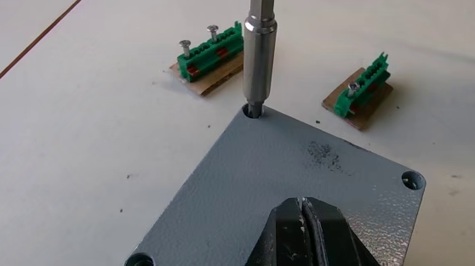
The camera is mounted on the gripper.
If you cropped rows off the top of the photo one at a time, which of the small green terminal block located at 359,91 or the small silver screw located at 212,29 would disappear first? -> the small silver screw
Printed on a clear overhead transparency and flipped over, which side of the small green terminal block located at 359,91 would the small silver screw located at 212,29 show up on, right or left? -> right
If this photo were flipped vertically, top to bottom, would the small silver screw located at 212,29 be on the left or right side of the small green terminal block located at 359,91? -> left
